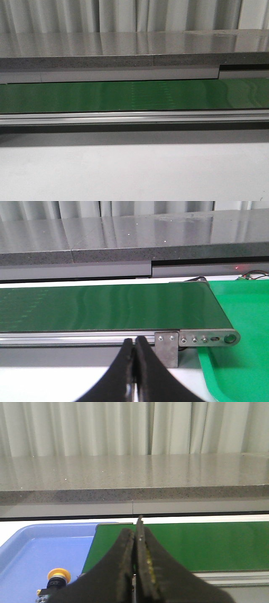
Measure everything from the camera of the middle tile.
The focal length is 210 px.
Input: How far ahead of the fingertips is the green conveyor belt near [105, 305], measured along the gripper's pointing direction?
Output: Around 0.229 metres.
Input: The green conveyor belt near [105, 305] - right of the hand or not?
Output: Nope.
